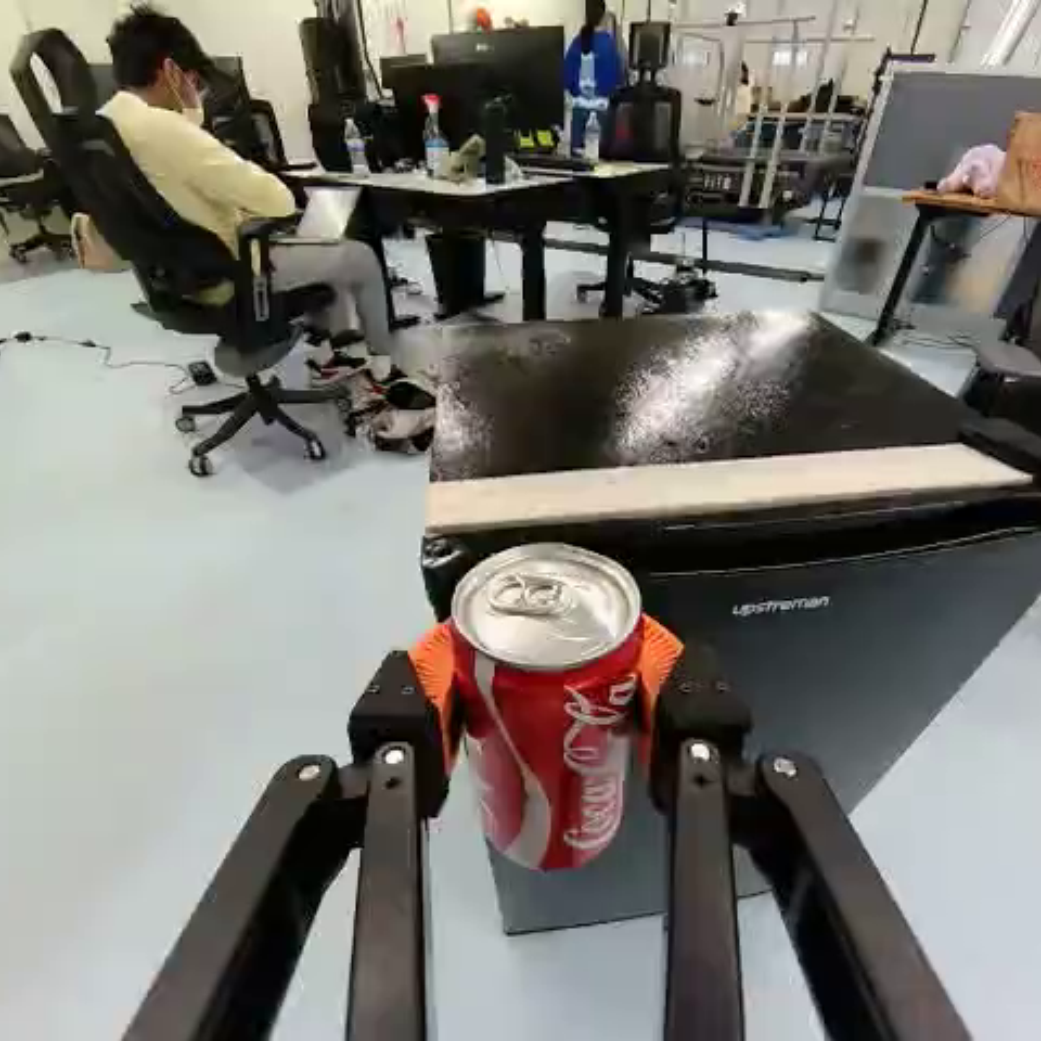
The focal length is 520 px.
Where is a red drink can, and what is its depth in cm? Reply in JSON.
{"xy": [545, 612], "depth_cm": 15.9}
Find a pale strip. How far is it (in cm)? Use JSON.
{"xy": [682, 489], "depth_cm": 34.3}
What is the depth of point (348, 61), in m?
3.435
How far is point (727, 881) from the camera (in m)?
0.097
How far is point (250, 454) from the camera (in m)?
1.958
